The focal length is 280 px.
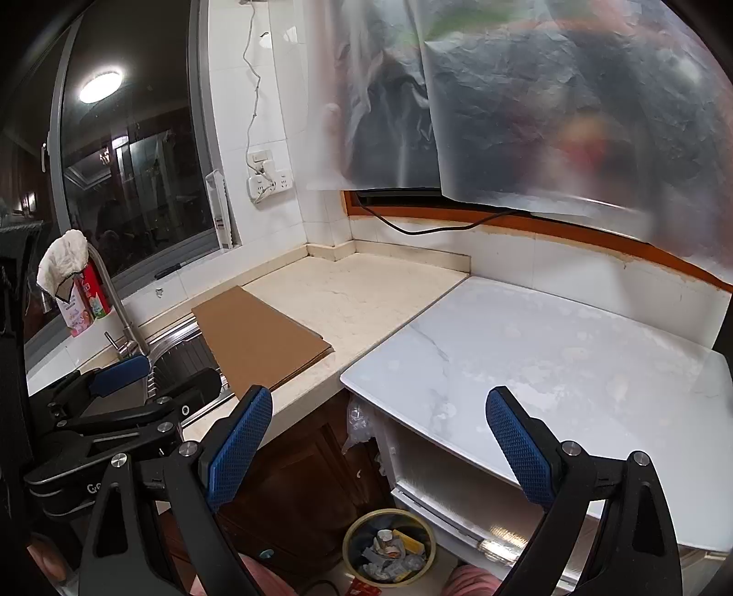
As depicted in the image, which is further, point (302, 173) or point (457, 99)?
point (302, 173)

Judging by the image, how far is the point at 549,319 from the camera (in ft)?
1.466

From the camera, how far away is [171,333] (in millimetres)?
690

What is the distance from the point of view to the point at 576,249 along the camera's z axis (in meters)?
0.454

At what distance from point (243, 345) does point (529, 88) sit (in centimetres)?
70.1

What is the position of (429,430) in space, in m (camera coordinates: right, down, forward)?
(0.061, 0.145, 0.314)

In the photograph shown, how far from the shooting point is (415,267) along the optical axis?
726 millimetres

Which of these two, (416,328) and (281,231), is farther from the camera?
(281,231)

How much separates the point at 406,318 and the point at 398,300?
0.248 feet

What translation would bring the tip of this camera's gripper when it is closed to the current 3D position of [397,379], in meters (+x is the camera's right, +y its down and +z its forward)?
(0.027, 0.064, 0.266)

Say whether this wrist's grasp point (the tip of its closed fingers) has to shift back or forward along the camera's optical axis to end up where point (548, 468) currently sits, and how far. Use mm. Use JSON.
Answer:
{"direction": "back", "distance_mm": 56}

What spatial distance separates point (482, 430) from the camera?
11.68 inches

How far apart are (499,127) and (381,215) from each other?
0.454 m

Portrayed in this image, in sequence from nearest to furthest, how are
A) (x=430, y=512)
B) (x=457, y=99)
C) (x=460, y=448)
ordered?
(x=460, y=448) → (x=457, y=99) → (x=430, y=512)

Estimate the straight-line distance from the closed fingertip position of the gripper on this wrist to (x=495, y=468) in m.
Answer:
0.218

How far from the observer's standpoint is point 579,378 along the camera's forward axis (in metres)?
0.323

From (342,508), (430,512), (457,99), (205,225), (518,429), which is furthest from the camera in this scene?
(205,225)

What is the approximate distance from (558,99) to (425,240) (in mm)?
490

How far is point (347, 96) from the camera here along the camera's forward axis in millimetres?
575

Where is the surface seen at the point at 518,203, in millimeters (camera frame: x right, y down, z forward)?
(247, -185, 429)

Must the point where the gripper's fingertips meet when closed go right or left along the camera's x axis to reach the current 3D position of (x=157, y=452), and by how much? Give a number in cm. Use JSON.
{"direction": "left", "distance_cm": 8.8}

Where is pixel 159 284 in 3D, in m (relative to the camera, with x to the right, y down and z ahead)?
(-0.683, -0.075, 0.691)

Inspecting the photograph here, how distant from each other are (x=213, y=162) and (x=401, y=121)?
2.148ft

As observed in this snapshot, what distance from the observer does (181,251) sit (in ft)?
2.626

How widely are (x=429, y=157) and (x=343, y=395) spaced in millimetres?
511

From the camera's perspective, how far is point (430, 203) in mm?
670
